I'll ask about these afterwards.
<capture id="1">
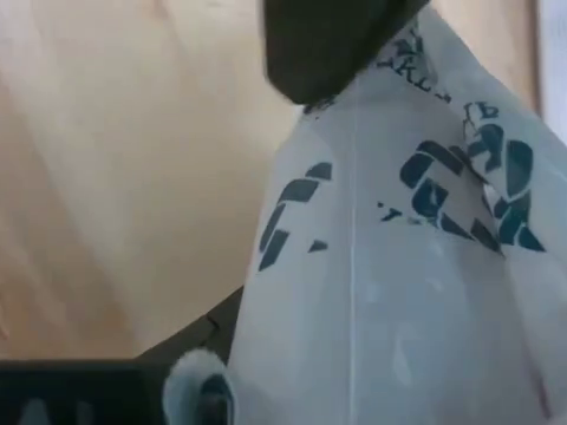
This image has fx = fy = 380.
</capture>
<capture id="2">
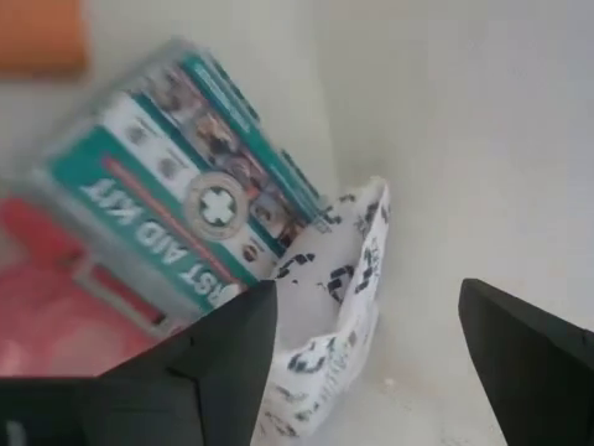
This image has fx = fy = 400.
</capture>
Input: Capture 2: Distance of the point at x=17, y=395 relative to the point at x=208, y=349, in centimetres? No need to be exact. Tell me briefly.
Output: My estimate is 3 centimeters.
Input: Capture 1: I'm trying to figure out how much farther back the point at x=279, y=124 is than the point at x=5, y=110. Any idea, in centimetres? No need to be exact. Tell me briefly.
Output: About 5 centimeters further away.
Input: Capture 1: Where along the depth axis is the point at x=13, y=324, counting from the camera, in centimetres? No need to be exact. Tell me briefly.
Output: Its depth is about 10 centimeters.
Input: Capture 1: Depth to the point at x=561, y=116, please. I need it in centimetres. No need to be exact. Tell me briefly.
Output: Estimated at 31 centimeters.
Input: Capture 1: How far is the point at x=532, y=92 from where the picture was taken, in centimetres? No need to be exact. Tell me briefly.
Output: 28 centimeters from the camera.
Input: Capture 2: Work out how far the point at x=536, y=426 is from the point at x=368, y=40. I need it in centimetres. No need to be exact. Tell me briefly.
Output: They're about 24 centimeters apart.
